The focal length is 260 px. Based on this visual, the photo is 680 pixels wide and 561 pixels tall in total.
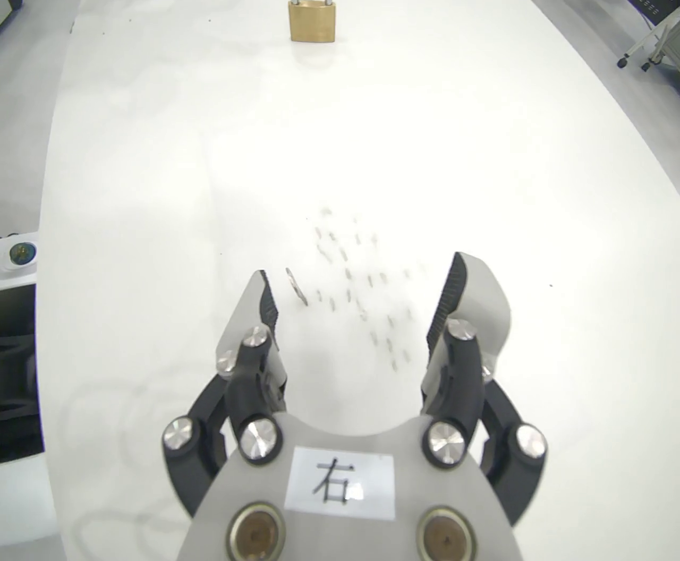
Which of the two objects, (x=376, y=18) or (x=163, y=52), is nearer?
(x=163, y=52)

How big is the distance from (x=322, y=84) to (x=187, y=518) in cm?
32.6

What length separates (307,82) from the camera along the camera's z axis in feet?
0.74

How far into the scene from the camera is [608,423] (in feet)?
0.52

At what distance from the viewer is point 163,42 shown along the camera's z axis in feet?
0.77

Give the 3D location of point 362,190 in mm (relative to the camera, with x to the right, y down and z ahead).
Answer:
(14, -59, 193)

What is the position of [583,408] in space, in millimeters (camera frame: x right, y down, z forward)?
(159, 92, 160)

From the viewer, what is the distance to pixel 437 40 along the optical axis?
0.860 feet

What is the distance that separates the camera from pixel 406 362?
0.519ft

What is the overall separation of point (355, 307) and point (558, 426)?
15.1 centimetres

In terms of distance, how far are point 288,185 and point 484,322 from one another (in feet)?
0.52

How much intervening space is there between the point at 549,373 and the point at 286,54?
0.34 meters

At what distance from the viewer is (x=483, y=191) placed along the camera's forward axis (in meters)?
0.20

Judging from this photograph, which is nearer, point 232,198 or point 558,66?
point 232,198

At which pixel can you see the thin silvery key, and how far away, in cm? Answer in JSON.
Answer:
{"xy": [296, 286], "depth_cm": 16.6}

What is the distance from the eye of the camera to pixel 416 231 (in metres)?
0.19

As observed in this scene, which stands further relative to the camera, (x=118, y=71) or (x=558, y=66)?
(x=558, y=66)

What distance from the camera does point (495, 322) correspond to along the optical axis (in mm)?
86
